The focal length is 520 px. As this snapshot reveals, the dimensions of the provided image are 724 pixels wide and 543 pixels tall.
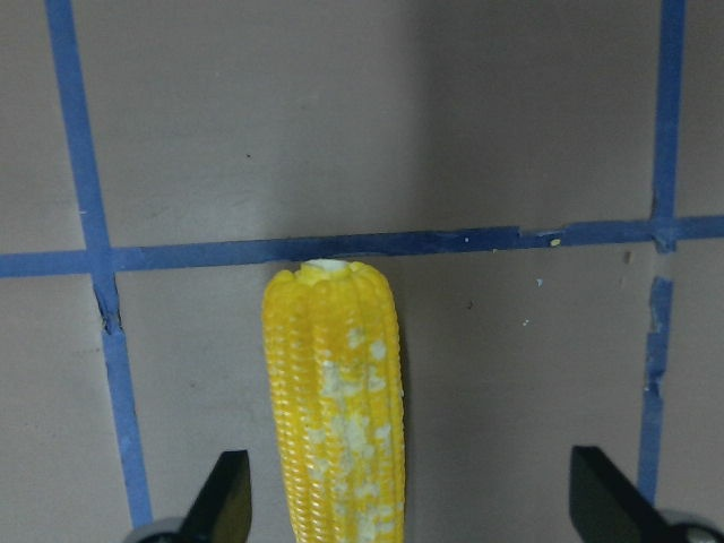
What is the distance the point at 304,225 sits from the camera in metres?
0.22

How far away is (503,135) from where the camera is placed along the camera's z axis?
0.21 metres

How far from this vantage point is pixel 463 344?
231 millimetres

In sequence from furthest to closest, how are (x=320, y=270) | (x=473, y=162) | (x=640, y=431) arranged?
(x=640, y=431) → (x=473, y=162) → (x=320, y=270)

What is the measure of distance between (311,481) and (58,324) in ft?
0.41

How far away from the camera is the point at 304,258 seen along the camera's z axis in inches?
8.62

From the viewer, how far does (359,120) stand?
207 mm

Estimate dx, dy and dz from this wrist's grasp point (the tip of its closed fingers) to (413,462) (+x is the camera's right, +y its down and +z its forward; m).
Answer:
(0.010, 0.030, 0.083)

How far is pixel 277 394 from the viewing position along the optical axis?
0.19m

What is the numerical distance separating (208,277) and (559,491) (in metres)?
0.19

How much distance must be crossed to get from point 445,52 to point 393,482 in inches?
6.55

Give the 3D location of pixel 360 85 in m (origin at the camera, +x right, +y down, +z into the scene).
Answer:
(-0.002, -0.073, 0.205)

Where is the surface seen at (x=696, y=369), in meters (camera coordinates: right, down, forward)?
(0.151, 0.044, 0.238)

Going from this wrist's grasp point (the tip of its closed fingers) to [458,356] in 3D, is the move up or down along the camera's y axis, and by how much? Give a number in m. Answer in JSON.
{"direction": "up", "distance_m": 0.021}

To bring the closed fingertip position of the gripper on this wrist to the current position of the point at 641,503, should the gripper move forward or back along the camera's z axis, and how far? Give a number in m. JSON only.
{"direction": "back", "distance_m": 0.046}

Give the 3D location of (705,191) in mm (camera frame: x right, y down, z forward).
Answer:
(143, -34, 220)

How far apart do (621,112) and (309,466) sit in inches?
7.25

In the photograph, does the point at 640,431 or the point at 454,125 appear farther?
the point at 640,431

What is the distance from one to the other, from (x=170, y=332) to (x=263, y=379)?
4.5 cm

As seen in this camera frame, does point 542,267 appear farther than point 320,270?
Yes

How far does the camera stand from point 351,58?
7.97 inches

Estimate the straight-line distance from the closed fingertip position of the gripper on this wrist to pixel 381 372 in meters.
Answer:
0.04

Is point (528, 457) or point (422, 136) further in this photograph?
point (528, 457)

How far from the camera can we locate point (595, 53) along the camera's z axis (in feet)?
0.67

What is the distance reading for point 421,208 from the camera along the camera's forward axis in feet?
0.71

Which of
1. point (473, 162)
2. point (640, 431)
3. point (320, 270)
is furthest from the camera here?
point (640, 431)

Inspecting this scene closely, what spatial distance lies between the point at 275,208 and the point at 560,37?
0.13 m
